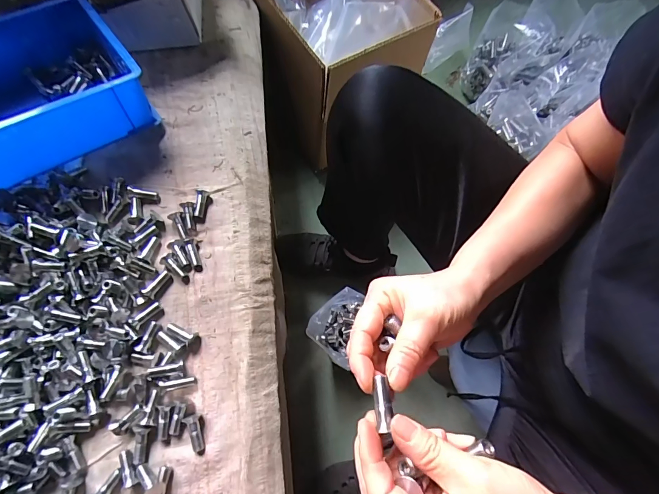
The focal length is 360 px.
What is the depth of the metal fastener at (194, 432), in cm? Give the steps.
Edge pixels: (191, 414), (203, 454)
Actual size ≈ 4.3 cm
Apparent size = sqrt((203 - 191)^2 + (454 - 414)^2) = 42 px
Distance = focal length * actual size / apparent size = 360 * 4.3 / 42 = 36.9 cm
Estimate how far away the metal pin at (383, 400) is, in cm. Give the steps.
Edge pixels: (381, 374), (385, 434)
Actual size ≈ 3.9 cm
Apparent size = sqrt((385 - 381)^2 + (434 - 374)^2) = 60 px
Distance = focal length * actual size / apparent size = 360 * 3.9 / 60 = 23.4 cm
